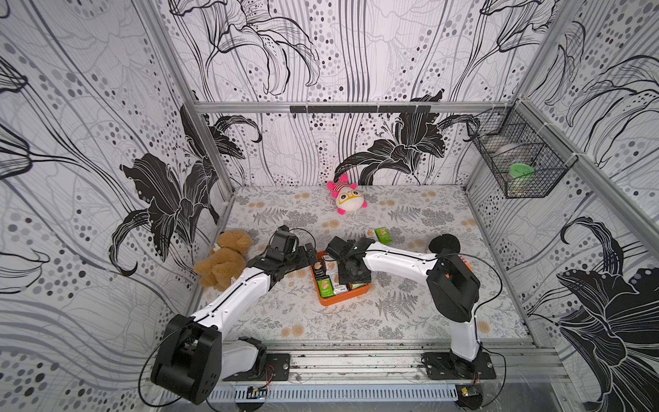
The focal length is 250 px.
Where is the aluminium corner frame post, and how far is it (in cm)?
(203, 130), 99.5 cm
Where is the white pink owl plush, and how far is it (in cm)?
(347, 198), 109.8 cm
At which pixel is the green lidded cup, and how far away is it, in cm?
(519, 176), 73.4 cm
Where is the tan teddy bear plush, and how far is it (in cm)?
(232, 244), 93.0 cm
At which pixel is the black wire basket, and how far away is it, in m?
(525, 159), 0.825 m
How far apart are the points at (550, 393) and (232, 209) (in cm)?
129.5
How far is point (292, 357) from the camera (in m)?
0.784
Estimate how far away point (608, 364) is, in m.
0.625
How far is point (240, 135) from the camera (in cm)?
104.8
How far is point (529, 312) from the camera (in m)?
0.884
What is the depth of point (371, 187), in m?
1.246
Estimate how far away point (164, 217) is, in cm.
81.1
